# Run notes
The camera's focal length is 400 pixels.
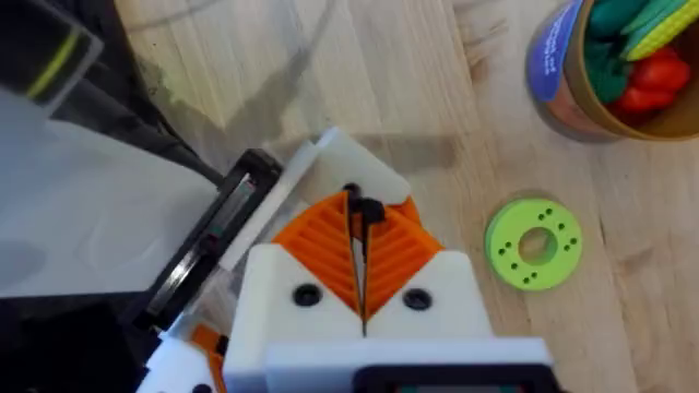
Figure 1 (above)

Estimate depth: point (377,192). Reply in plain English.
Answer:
Close to 21.0 cm.
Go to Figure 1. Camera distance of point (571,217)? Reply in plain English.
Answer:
About 37.3 cm.
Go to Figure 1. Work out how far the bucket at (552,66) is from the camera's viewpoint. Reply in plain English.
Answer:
It's roughly 31.6 cm from the lens.
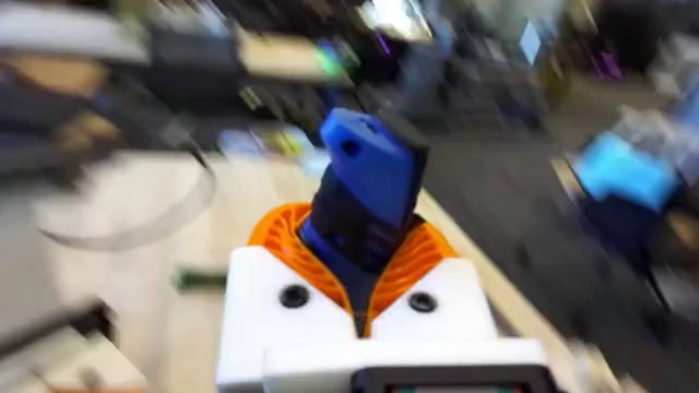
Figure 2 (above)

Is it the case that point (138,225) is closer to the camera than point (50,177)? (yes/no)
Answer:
No
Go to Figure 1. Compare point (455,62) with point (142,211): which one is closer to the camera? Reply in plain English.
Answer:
The nearer one is point (142,211).
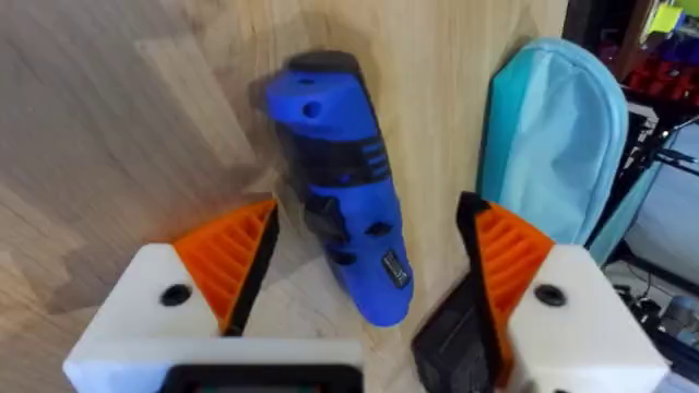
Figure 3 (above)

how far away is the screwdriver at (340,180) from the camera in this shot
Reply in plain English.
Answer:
Estimated at 17.6 cm.
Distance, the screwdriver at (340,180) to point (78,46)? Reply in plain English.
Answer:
The distance is about 10.3 cm.
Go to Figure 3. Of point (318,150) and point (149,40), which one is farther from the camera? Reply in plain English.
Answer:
My answer is point (318,150).
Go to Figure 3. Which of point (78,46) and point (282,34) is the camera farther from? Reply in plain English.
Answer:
Point (282,34) is farther.
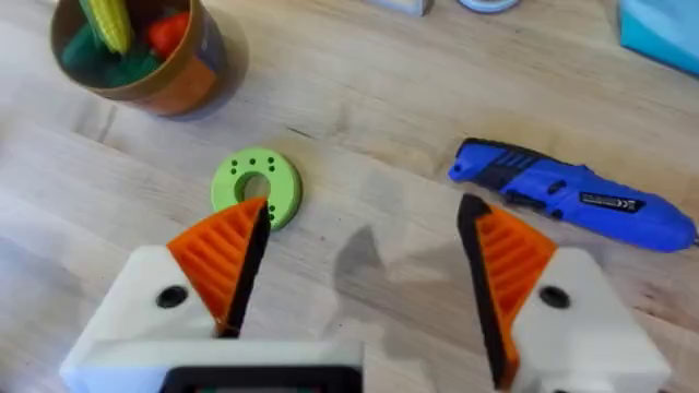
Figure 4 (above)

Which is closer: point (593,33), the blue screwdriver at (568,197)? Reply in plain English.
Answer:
The nearer one is the blue screwdriver at (568,197).
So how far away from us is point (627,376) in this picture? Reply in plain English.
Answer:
I'd say 11.2 cm.
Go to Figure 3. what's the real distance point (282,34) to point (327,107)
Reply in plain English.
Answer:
It comes to 4.0 cm.
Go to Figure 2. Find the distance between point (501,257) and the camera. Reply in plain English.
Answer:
Approximately 236.7 cm.
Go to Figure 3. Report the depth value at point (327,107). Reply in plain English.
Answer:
Its depth is about 15.0 cm.
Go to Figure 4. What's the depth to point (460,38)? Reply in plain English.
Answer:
41.7 cm.
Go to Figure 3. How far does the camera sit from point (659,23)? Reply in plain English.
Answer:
It's roughly 103.5 cm from the lens.
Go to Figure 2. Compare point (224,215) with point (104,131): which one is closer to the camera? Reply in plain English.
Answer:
Point (224,215), it seems.
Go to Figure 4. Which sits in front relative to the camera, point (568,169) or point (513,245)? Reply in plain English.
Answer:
Point (513,245), I think.
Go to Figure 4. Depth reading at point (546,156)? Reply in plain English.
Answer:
It's roughly 35.6 cm from the lens.
